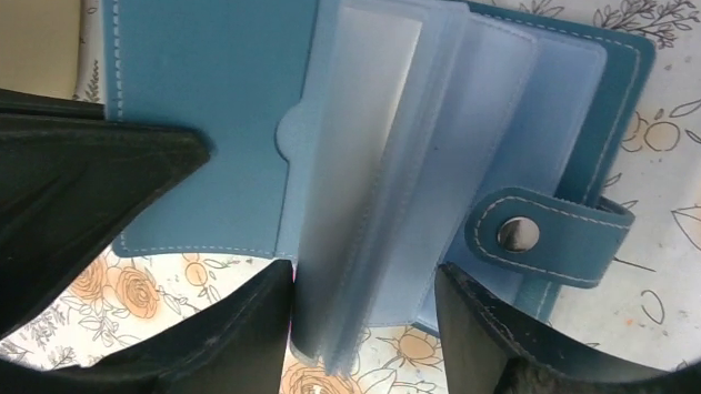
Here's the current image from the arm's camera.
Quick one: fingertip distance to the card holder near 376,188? 1.6 inches.
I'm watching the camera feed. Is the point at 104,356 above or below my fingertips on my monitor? Below.
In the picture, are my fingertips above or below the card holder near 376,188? Below.
